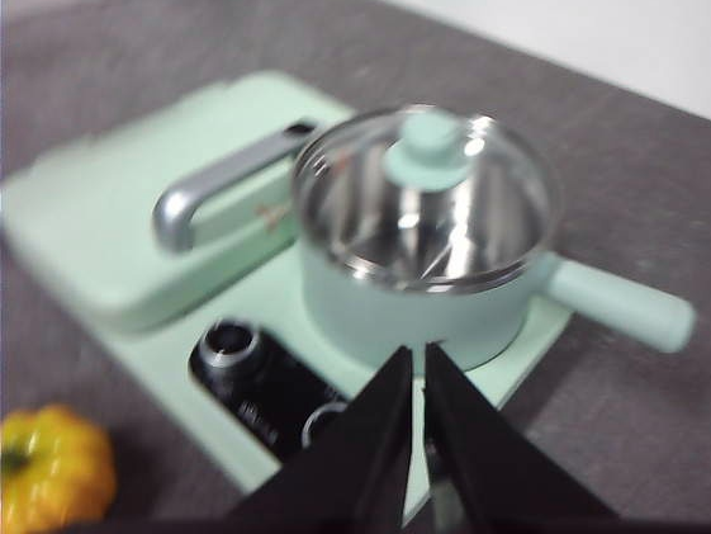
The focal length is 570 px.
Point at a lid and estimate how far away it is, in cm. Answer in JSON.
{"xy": [483, 197], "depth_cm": 37.0}
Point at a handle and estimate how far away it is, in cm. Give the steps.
Location: (638, 311)
Opposite edges: (606, 323), (623, 279)
Span in pixels = sqrt((623 - 606)^2 + (323 - 279)^2) = 47 px
Physical span ≈ 2.7 cm
Depth = focal length * physical span / span in pixels = 570 * 2.7 / 47 = 32.7 cm
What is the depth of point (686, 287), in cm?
49.2
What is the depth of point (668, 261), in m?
0.513
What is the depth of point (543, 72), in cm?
75.6
